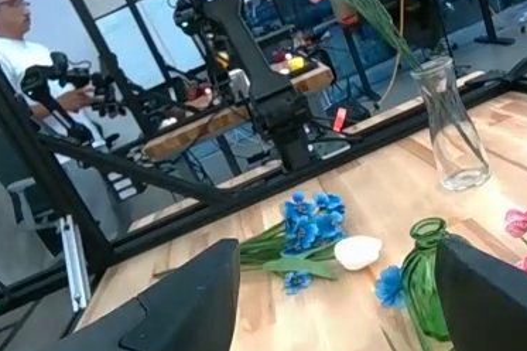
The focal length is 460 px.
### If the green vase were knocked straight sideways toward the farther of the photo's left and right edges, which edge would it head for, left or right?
Left

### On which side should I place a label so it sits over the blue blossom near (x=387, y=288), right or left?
Right

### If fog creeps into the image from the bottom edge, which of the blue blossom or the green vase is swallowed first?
The blue blossom

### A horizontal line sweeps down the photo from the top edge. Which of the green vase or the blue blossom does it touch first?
The green vase

